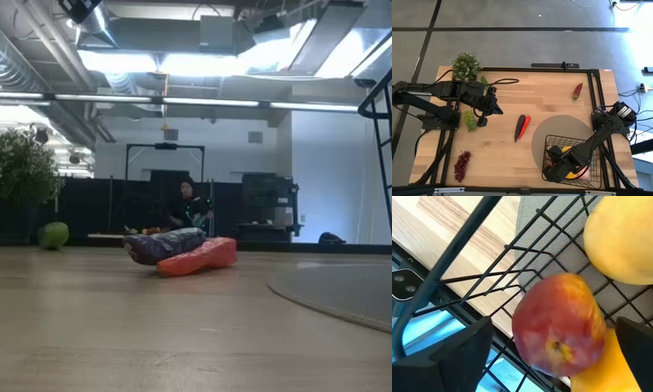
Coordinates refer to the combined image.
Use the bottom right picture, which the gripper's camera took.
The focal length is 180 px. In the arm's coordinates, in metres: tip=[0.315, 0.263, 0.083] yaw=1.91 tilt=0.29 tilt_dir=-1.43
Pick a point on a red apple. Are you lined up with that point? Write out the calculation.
Red apple: at (559, 331)
Where the gripper would land: (555, 324)
Offset right in the picture ≈ 0.003 m
Offset up in the picture ≈ -0.003 m
Picture right, in the arm's axes = (cos(yaw), sin(yaw)) = (cos(1.91), sin(1.91)) = (-0.333, 0.943)
Picture up, in the arm's axes = (-sin(yaw), cos(yaw)) = (-0.943, -0.333)
Move = offset right * picture right + offset up * picture up = 0.003 * (-0.333, 0.943) + (-0.003) * (-0.943, -0.333) = (0.002, 0.004) m
New position = tip + move = (0.315, 0.263) + (0.002, 0.004) = (0.317, 0.267) m
Distance to move = sqrt(0.002^2 + 0.004^2) = 0.004 m
Lined up (within 0.02 m)? 0.004 < 0.02, so yes
